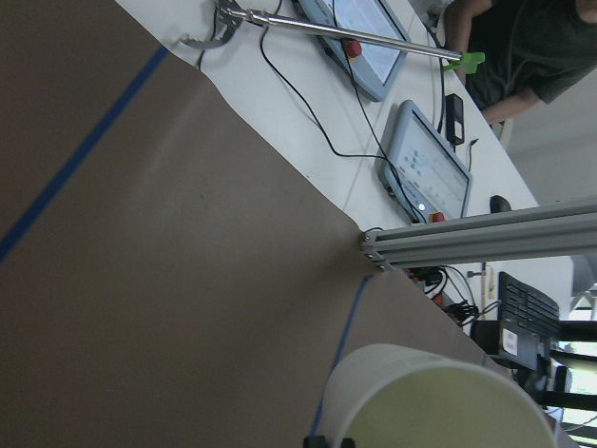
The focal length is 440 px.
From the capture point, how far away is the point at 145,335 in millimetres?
407

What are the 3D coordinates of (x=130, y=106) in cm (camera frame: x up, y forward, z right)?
(11.4, 42.7, -16.2)

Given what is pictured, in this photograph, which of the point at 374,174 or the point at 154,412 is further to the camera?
the point at 374,174

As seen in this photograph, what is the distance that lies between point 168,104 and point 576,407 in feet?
4.20

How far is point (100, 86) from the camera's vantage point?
41.0cm

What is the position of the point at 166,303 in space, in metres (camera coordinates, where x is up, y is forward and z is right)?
(-0.077, 0.425, -0.127)

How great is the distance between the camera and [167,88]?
0.46 m

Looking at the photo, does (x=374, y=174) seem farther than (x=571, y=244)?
Yes

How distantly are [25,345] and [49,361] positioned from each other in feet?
0.08

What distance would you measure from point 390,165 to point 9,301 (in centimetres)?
67.3

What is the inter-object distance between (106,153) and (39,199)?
7.2 cm

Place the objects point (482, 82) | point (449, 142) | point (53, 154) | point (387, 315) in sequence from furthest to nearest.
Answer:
point (482, 82)
point (449, 142)
point (387, 315)
point (53, 154)

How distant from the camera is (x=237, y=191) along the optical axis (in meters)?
0.50

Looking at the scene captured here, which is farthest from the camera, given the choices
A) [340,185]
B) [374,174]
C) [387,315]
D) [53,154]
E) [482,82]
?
[482,82]

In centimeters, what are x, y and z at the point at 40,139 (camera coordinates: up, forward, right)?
(7.1, 36.9, -21.6)

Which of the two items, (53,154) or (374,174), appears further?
(374,174)

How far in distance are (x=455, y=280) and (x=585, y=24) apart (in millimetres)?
949

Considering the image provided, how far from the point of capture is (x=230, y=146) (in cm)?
50.2

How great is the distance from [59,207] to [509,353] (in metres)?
1.01

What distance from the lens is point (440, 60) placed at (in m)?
1.11

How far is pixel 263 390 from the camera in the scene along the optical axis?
490 millimetres

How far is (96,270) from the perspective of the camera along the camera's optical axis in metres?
0.39

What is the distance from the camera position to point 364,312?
627 mm
